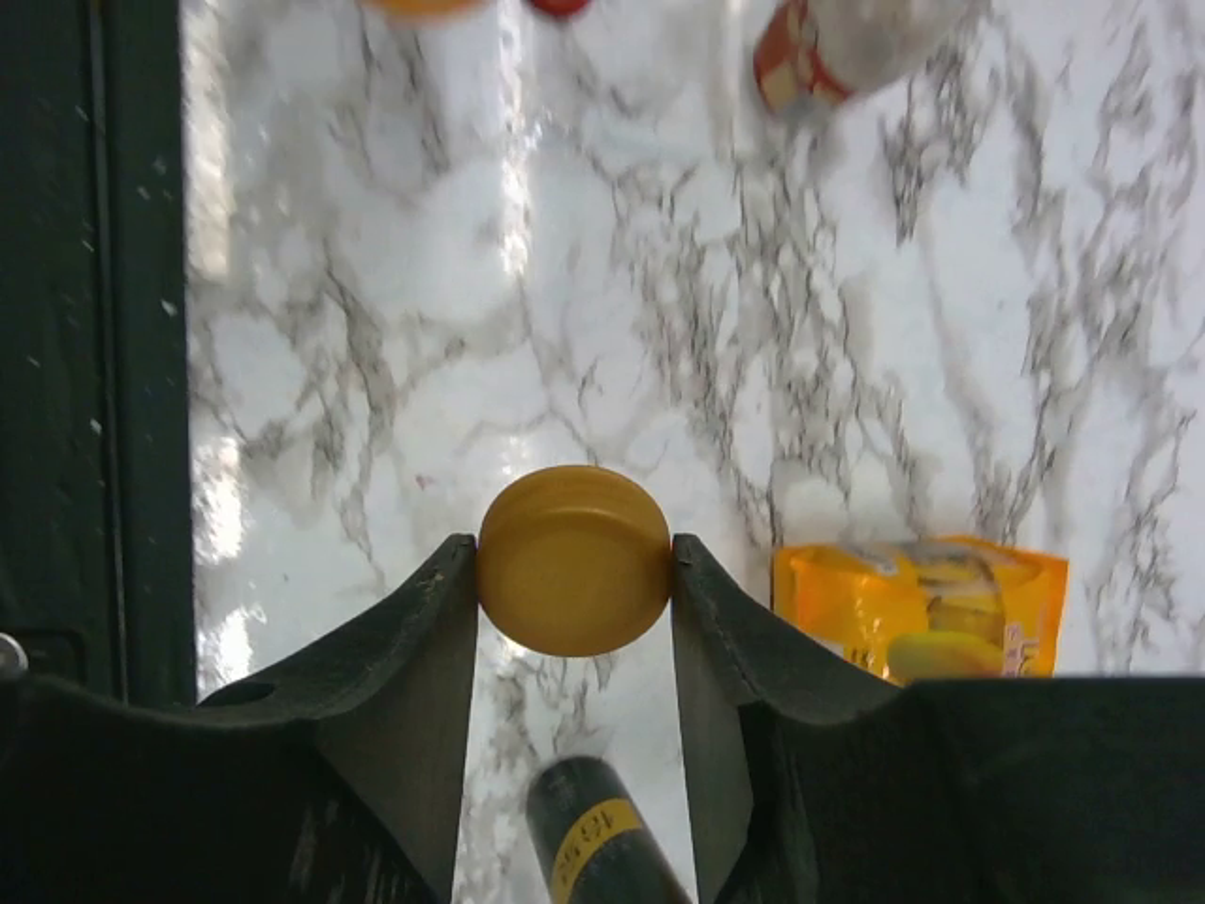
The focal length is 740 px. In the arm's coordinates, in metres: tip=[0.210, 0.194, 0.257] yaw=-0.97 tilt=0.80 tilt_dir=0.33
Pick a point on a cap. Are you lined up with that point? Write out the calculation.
Cap: at (575, 569)
Spot straight below the gripper: (577, 553)
Gap right in the picture ≈ -0.003 m
Gap up in the picture ≈ -0.001 m
Picture right, in the arm's axes = (cos(yaw), sin(yaw)) = (cos(-0.97), sin(-0.97)) = (0.565, -0.825)
Picture up, in the arm's axes = (-sin(yaw), cos(yaw)) = (0.825, 0.565)
Move = gap right × picture right + gap up × picture up = -0.003 × (0.565, -0.825) + (-0.001) × (0.825, 0.565) = (-0.003, 0.002) m
Goal = tip + move = (0.210, 0.194) + (-0.003, 0.002) = (0.207, 0.196) m
Length of the move = √((-0.003)² + 0.002²) = 0.004 m
Lined up (within 0.02 m)? 0.004 < 0.02, so yes
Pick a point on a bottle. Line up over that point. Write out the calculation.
Bottle: at (831, 51)
Spot straight below the gripper: (577, 553)
Gap right in the picture ≈ 0.158 m
Gap up in the picture ≈ 0.181 m
Picture right, in the arm's axes = (cos(yaw), sin(yaw)) = (cos(-0.97), sin(-0.97)) = (0.565, -0.825)
Picture up, in the arm's axes = (-sin(yaw), cos(yaw)) = (0.825, 0.565)
Move = gap right × picture right + gap up × picture up = 0.158 × (0.565, -0.825) + 0.181 × (0.825, 0.565) = (0.239, -0.028) m
Goal = tip + move = (0.210, 0.194) + (0.239, -0.028) = (0.449, 0.166) m
Length of the move = √(0.239² + (-0.028)²) = 0.241 m
Lined up to begin with (within 0.02 m)? 0.241 ≥ 0.02, so no
